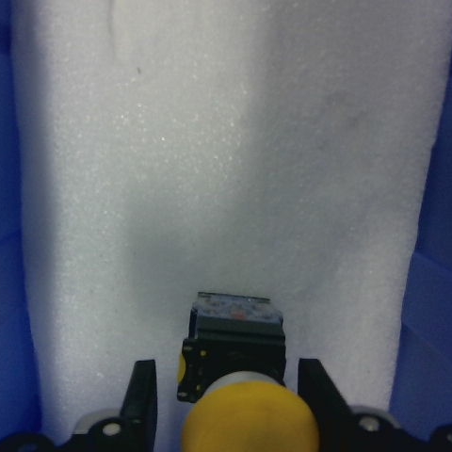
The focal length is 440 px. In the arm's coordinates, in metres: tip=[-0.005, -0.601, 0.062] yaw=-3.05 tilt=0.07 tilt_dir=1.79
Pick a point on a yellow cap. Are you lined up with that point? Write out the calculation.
Yellow cap: at (250, 419)
Going straight down, the gripper lands at: (219, 343)
Error right in the image ≈ 0.003 m
Error up in the image ≈ 0.013 m (measured parallel to the ground, though from here the point appears below the landing spot)
Image right, in the arm's axes = (cos(yaw), sin(yaw)) = (cos(-3.05), sin(-3.05)) = (-0.996, -0.091)
Image up, in the arm's axes = (-sin(yaw), cos(yaw)) = (0.091, -0.996)
Move = error right · image right + error up · image up = 0.003 · (-0.996, -0.091) + 0.013 · (0.091, -0.996) = (-0.002, -0.013) m
Target = tip + move = (-0.005, -0.601) + (-0.002, -0.013) = (-0.007, -0.614) m
Distance to move = √((-0.002)² + (-0.013)²) = 0.013 m
Lined up (within 0.02 m)? 0.013 < 0.02, so yes
